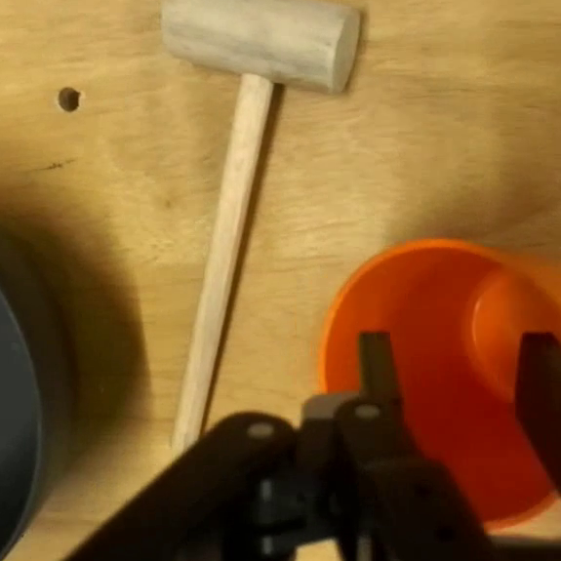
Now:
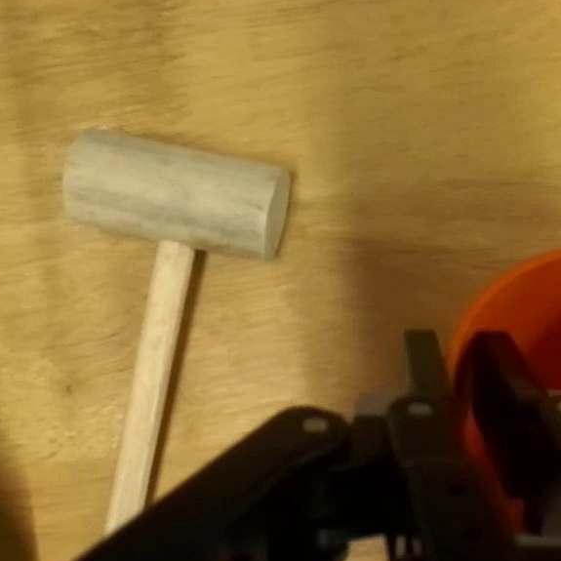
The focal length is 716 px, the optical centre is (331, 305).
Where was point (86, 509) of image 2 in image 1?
[182, 304]
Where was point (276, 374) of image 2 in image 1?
[340, 198]
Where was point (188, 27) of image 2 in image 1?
out of view
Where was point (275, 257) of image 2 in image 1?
[344, 92]
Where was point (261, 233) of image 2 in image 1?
[329, 68]
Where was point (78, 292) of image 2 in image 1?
[175, 120]
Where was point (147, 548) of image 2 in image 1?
on the gripper
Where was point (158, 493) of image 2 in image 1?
[240, 294]
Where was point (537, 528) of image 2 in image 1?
on the gripper
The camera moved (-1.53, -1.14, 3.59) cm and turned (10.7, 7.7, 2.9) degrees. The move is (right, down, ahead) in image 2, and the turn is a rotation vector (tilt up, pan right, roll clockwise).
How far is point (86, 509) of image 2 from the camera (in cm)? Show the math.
Same point in image 1: (182, 304)
Lens distortion: small
Corrected for the turn = (182, 304) rotated by (-10.7, -7.7, -2.9) degrees = (78, 453)
Shift in y = 453 - 509 = -56 px
Pixels from centre = 453 - 305 = 148 px
Depth = (focal length * move down - pixels from centre * move ahead) / shift = (716 * (-1.14) - 148 * 3.59) / (-56) = (-816.24 - 531.32) / (-56) = -1347.56 / (-56) = 24.1 cm
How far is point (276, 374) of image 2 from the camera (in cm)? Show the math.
Same point in image 1: (340, 198)
Lens distortion: small
Corrected for the turn = (340, 198) rotated by (-10.7, -7.7, -2.9) degrees = (241, 334)
Shift in y = 334 - 374 = -40 px
Pixels from centre = 334 - 305 = 29 px
Depth = (focal length * move down - pixels from centre * move ahead) / shift = (716 * (-1.14) - 29 * 3.59) / (-40) = (-816.24 - 104.11) / (-40) = -920.35 / (-40) = 23.0 cm
